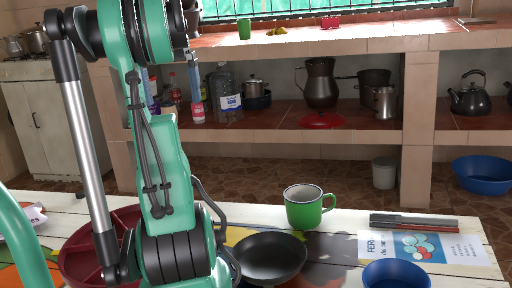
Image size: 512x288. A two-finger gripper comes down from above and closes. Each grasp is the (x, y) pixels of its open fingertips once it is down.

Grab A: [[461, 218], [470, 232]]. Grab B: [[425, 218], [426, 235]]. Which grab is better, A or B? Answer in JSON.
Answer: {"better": "B", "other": "misses"}

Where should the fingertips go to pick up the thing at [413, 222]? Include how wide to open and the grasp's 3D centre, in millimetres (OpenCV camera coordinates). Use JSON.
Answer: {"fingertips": [[417, 215], [425, 237]], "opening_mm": 70, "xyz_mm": [290, 144, 716]}

